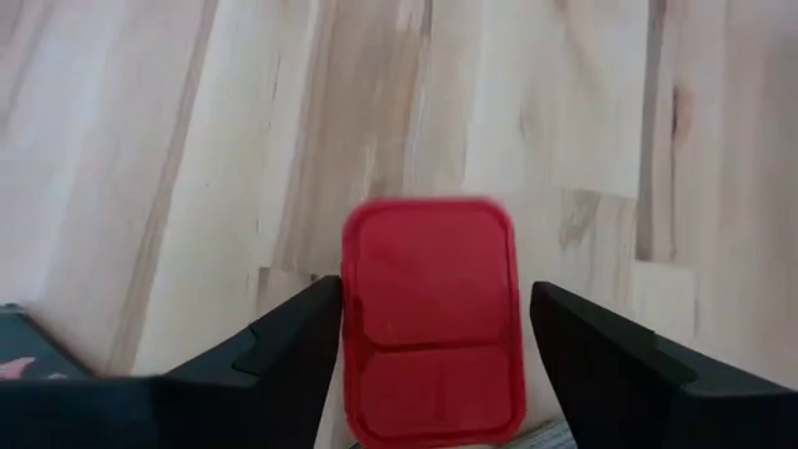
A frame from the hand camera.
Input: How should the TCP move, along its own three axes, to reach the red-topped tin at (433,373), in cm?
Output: left: 0.2 centimetres, down: 1.6 centimetres, back: 1.2 centimetres
